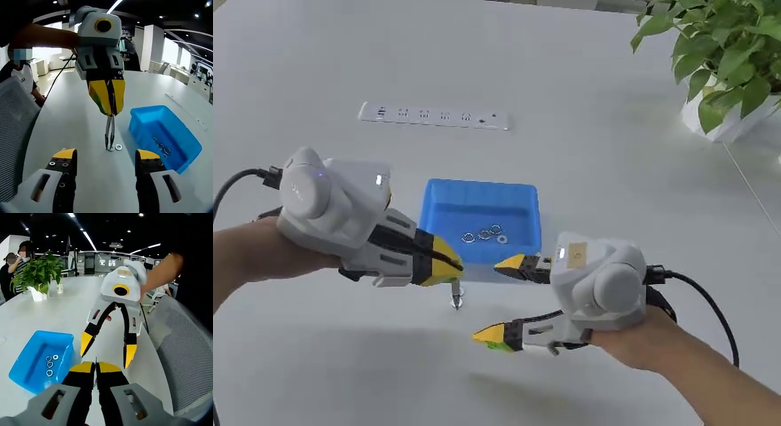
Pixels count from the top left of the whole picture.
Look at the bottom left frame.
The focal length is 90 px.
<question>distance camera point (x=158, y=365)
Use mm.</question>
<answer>Roughly 216 mm</answer>
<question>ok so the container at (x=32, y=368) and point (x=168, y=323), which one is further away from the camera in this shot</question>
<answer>Point (x=168, y=323)</answer>
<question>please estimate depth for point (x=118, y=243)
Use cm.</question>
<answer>Roughly 404.7 cm</answer>
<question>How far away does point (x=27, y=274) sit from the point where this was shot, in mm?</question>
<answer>Roughly 365 mm</answer>
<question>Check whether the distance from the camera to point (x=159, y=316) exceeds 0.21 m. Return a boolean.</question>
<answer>True</answer>
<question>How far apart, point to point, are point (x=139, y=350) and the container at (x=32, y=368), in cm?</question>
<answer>Roughly 30.7 cm</answer>
